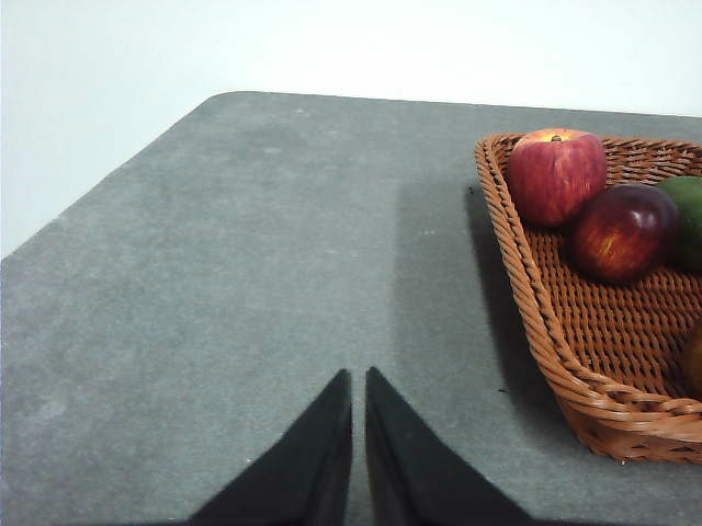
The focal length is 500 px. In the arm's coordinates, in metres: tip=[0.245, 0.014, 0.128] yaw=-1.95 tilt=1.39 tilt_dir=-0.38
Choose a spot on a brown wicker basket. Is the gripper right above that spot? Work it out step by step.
Brown wicker basket: pixel (606, 344)
Where the gripper would land: below the picture
Error right in the picture ~ 0.140 m
Error up in the picture ~ 0.128 m
Picture right, in the arm's axes = (cos(yaw), sin(yaw)) = (cos(-1.95), sin(-1.95)) = (-0.370, -0.929)
Picture up, in the arm's axes = (-sin(yaw), cos(yaw)) = (0.929, -0.370)
Move = error right * picture right + error up * picture up = 0.140 * (-0.370, -0.929) + 0.128 * (0.929, -0.370) = (0.067, -0.177) m
Target = tip + move = (0.245, 0.014) + (0.067, -0.177) = (0.312, -0.163) m
Distance to move = sqrt(0.067**2 + (-0.177)**2) = 0.189 m
Lined up (within 0.02 m)? 0.189 >= 0.02, so no
